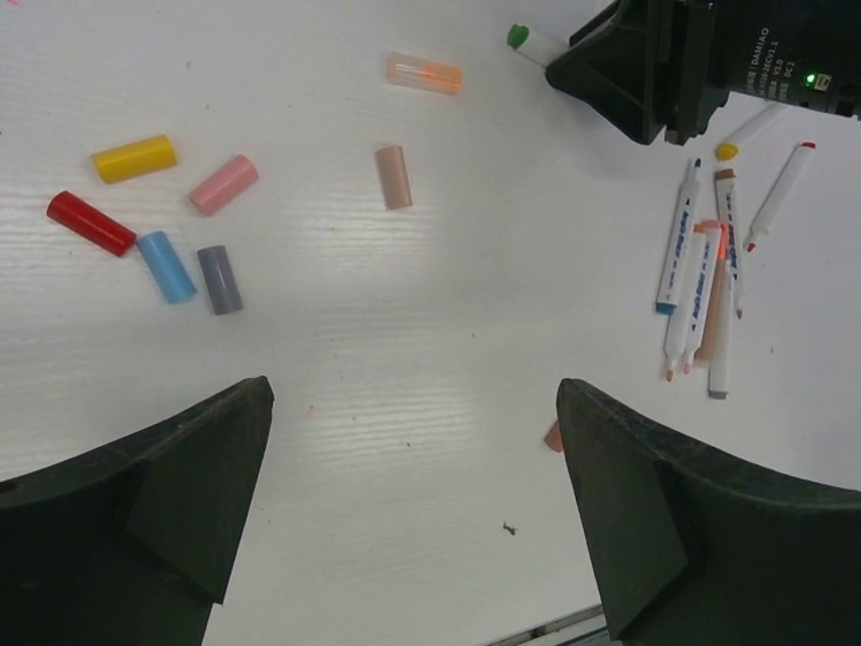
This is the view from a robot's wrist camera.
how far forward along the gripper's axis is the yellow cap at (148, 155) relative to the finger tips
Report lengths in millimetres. 112 millimetres.
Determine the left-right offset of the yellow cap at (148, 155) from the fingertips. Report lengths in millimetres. From here, 113 millimetres left.
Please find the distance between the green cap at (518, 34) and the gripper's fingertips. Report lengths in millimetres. That's about 237 millimetres.
